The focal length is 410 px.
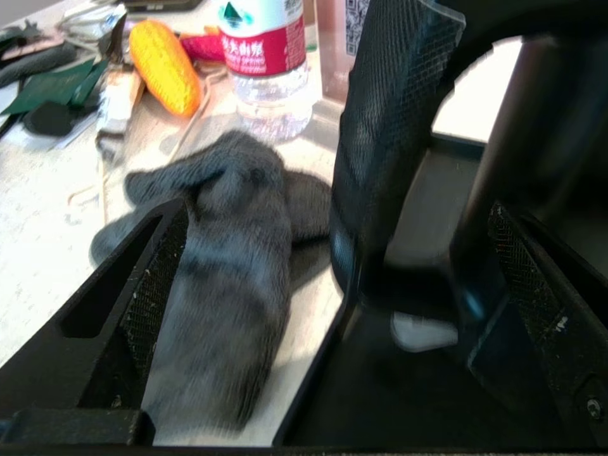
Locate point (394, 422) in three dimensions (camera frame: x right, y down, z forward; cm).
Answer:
(4.2, 9.0, 18.6)

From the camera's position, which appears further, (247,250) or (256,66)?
(256,66)

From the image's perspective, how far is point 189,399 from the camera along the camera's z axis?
0.630 ft

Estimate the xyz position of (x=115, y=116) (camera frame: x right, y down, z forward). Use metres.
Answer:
(-0.159, -0.093, 0.344)

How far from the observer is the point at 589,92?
0.301 feet

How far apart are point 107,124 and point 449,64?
0.318 meters

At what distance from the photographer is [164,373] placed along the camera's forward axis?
204mm

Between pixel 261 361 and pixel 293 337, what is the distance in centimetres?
2.5

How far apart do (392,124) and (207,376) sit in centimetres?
15.3

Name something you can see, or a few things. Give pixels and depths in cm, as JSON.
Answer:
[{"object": "grey cloth", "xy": [229, 240], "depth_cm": 22.3}]

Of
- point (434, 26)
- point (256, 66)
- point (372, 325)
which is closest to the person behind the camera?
point (434, 26)

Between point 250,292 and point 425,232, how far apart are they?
11.6 centimetres

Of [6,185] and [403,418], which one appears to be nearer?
[403,418]

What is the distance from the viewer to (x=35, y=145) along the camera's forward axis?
0.375m

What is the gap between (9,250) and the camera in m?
0.288

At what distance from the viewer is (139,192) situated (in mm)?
251

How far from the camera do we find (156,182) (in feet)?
0.794

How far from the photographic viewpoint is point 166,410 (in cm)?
19.2
